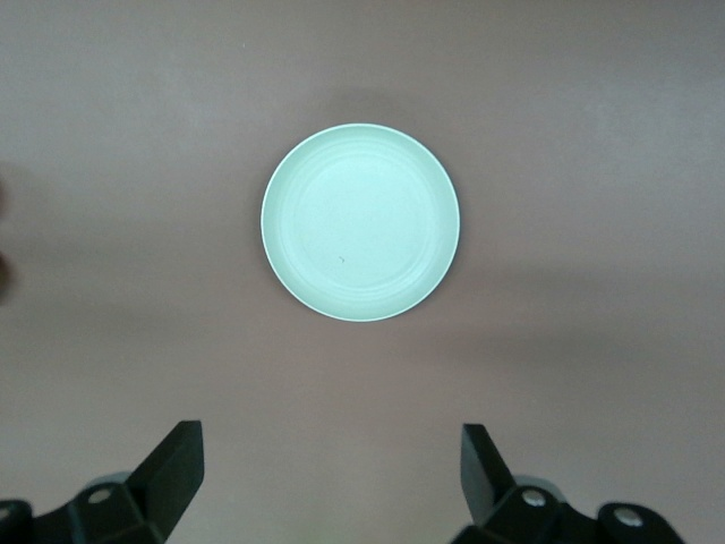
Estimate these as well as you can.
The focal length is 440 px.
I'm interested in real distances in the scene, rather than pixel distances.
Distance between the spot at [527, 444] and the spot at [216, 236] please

Approx. 48.0 centimeters

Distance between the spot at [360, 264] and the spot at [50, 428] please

Approx. 48.4 centimeters

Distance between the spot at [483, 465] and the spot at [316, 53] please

Approx. 47.5 centimeters

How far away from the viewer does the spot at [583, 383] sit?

Approx. 55.6 centimeters

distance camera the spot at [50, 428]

Approx. 59.2 centimeters

